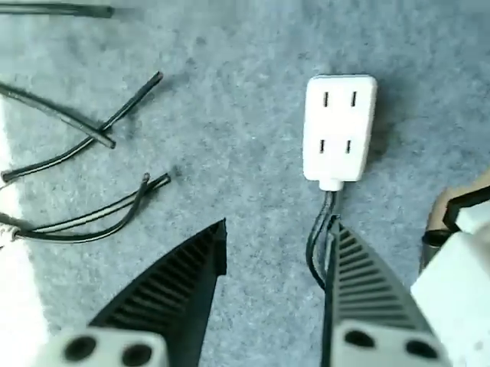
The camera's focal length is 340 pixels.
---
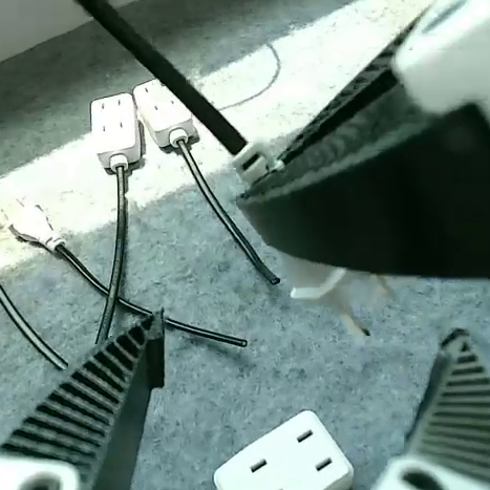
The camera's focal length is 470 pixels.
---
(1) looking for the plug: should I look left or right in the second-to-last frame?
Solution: Right.
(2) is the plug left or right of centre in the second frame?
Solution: Left.
